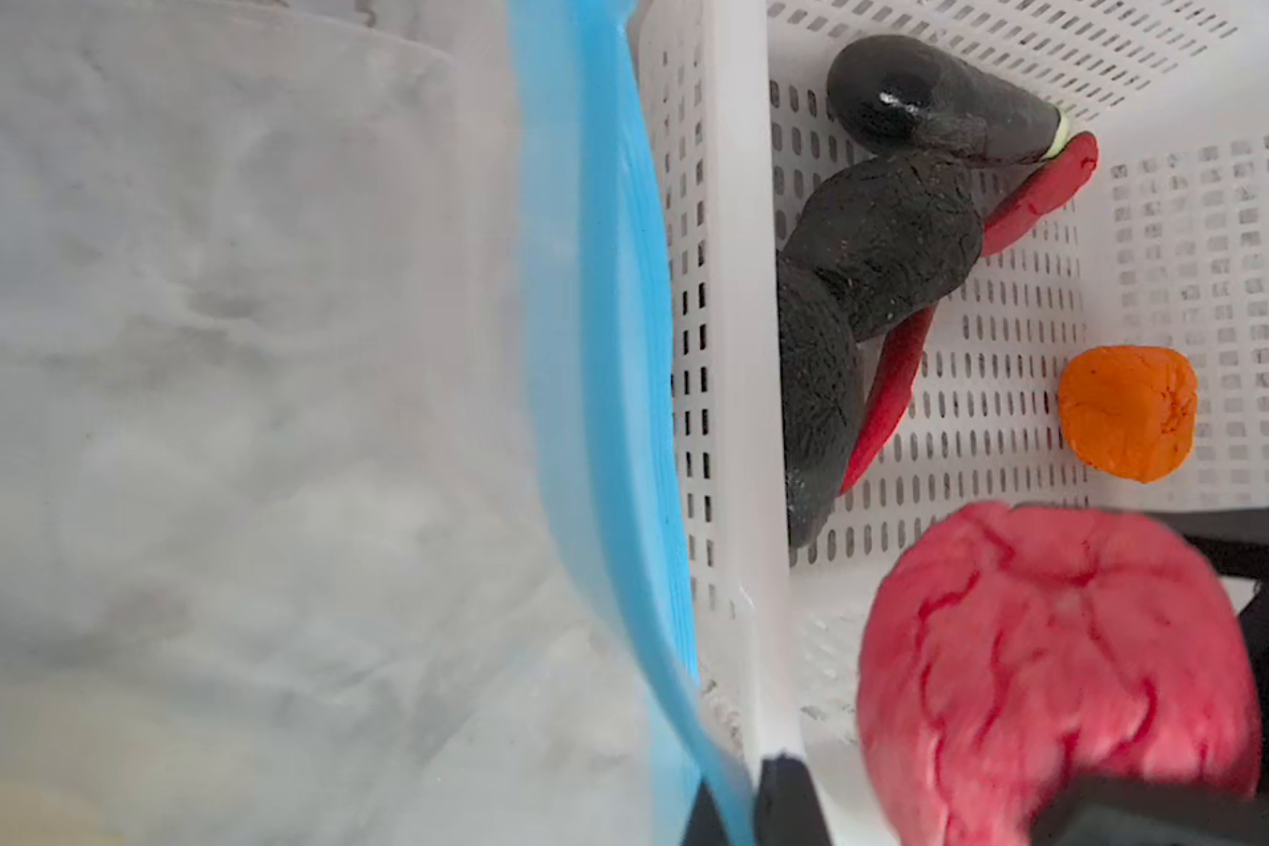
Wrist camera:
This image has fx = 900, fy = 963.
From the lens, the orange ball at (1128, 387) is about 401 mm away.
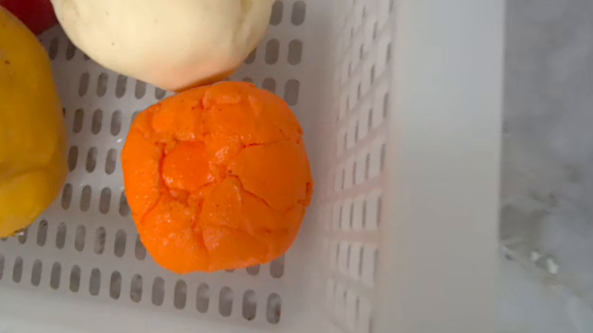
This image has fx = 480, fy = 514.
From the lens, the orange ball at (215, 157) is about 146 mm away.
